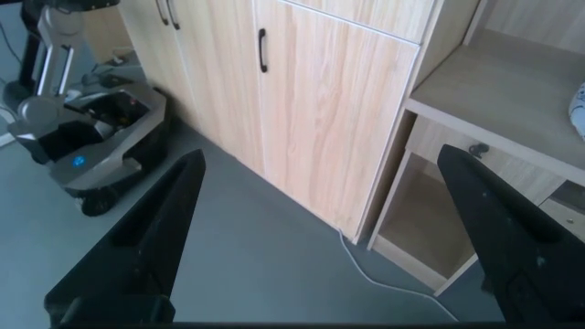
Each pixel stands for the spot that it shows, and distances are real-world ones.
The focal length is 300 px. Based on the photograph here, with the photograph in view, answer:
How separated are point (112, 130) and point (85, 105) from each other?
169 millimetres

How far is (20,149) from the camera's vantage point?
4.458 feet

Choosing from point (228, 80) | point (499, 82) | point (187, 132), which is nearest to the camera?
point (499, 82)

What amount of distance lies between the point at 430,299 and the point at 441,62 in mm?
758

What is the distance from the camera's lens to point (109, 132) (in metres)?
1.183

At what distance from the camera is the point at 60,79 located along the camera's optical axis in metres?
1.035

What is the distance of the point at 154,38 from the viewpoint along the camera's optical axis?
1.125 m

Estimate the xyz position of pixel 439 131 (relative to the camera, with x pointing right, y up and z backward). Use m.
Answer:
(0.308, 0.093, -0.646)

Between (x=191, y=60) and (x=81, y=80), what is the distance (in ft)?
3.207

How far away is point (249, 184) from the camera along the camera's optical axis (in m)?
1.273

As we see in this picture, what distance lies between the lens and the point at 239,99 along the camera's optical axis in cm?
101.1

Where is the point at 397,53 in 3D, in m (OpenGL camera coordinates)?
(0.204, 0.241, -0.600)

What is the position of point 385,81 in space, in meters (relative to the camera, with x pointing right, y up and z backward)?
(0.196, 0.200, -0.651)

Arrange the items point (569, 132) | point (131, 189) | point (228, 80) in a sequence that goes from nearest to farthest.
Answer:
point (569, 132), point (228, 80), point (131, 189)

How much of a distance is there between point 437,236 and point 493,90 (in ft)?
1.792

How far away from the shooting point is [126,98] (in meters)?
1.281

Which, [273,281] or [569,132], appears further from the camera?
[273,281]

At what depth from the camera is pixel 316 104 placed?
807 mm

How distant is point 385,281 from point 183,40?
1071 mm

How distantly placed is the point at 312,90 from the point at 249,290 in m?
0.680

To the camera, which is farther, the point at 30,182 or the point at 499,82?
the point at 30,182

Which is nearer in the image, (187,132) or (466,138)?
(466,138)

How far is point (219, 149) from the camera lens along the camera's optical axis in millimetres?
1374
